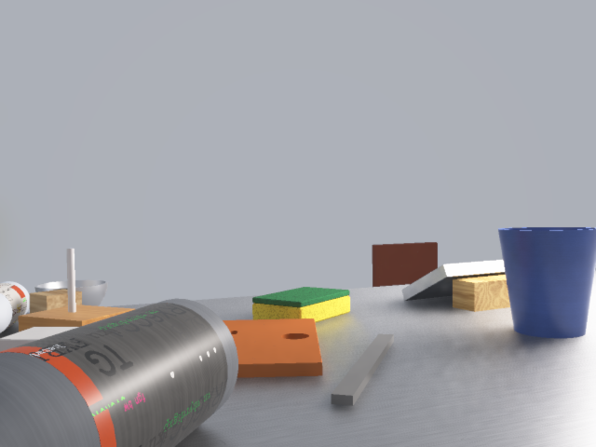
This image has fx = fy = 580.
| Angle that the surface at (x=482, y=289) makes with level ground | 90 deg |
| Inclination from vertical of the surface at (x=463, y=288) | 0 deg |
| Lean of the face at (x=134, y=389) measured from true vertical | 27 deg |
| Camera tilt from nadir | 89 deg |
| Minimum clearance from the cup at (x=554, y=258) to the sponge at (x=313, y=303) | 173 mm |
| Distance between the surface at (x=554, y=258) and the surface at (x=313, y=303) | 231 mm |
